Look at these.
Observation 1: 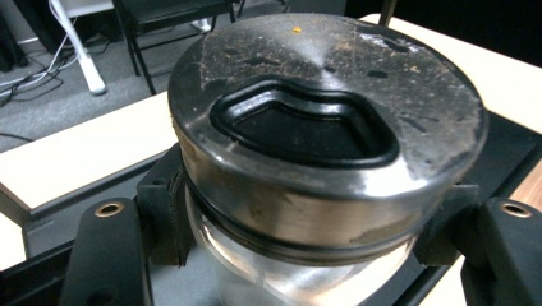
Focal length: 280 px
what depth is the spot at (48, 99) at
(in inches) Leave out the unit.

55.6

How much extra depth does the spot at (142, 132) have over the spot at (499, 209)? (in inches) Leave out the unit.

7.5

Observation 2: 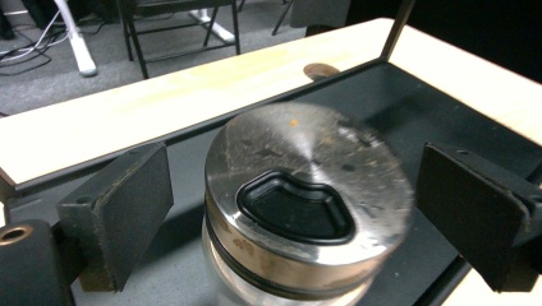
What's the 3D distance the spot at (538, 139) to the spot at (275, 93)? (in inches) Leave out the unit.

10.8

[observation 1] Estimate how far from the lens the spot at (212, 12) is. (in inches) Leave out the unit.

44.7

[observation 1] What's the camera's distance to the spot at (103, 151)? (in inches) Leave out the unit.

9.4

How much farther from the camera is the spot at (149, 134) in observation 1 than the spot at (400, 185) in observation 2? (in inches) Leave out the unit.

7.4

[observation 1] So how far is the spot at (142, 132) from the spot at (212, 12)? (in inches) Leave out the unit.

41.2

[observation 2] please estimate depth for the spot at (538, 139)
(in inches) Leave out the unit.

11.2

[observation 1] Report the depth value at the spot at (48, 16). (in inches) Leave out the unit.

62.6

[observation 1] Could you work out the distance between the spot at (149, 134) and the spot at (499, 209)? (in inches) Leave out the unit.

10.1

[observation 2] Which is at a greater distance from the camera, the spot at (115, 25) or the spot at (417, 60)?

spot at (115, 25)

